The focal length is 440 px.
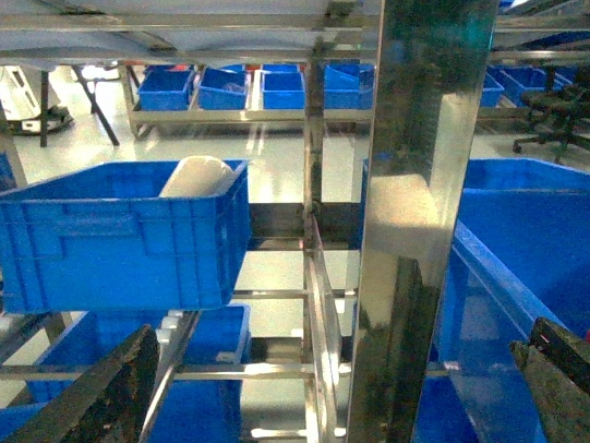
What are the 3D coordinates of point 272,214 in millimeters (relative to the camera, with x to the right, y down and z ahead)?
(-51, -15, 1004)

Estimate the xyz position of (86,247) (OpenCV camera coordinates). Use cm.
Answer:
(-27.4, 3.4, 58.4)

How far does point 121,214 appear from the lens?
568 millimetres

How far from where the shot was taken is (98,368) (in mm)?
82

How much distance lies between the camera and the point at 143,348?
9.1 centimetres

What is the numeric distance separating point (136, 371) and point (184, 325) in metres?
0.556

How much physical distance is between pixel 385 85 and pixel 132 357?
121 millimetres

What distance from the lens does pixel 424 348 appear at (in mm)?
212

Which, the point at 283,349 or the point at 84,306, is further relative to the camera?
the point at 283,349

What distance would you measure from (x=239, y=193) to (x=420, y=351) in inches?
25.25

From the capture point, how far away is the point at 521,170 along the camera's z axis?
96.8cm

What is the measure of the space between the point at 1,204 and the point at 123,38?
0.266m

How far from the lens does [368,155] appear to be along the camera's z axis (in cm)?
17.2

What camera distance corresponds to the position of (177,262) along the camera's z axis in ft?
1.946

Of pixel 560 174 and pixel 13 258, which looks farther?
pixel 560 174

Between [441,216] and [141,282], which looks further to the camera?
[141,282]

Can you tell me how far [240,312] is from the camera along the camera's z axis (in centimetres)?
115.4
